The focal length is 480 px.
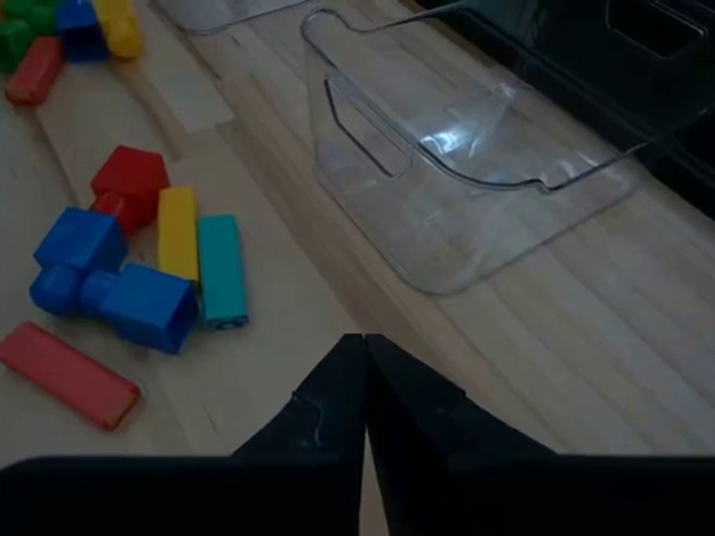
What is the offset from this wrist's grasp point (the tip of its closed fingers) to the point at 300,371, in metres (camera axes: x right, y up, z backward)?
(-0.034, -0.038, -0.154)

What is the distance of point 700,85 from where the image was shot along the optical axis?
34.7cm

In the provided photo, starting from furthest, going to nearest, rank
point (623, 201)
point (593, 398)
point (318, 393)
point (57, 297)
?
point (623, 201), point (593, 398), point (57, 297), point (318, 393)

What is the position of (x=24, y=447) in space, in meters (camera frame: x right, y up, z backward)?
(-0.163, -0.088, -0.222)

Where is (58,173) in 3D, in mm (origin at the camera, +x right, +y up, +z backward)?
(-212, 67, -326)

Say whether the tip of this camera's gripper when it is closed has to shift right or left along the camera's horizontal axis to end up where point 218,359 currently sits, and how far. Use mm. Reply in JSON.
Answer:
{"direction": "left", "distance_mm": 79}

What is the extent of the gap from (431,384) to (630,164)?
39.1 cm

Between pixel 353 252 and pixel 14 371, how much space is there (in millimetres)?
205

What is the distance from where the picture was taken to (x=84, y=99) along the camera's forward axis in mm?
374

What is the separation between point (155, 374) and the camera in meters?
0.25

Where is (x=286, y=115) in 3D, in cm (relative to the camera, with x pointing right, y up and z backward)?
(-5.8, 12.4, -38.9)

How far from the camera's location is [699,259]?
0.35 meters

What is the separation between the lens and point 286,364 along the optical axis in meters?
0.27

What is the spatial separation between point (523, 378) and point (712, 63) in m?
0.25

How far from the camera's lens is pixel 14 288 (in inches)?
10.65

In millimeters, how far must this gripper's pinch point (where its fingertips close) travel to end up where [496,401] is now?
183

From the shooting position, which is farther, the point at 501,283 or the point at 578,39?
the point at 578,39

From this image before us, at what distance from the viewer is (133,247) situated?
296mm

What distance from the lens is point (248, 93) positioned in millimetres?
400

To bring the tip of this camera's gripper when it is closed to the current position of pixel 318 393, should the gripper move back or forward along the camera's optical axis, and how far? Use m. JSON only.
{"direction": "back", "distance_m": 0.035}

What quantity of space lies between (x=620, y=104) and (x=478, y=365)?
0.26 m

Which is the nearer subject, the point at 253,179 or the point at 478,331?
the point at 478,331

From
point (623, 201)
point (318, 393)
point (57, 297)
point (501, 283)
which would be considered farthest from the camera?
point (623, 201)

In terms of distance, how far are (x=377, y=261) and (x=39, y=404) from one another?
0.679ft

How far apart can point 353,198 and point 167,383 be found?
0.572 ft

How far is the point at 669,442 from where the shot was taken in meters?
0.27

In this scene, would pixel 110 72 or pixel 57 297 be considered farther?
pixel 110 72
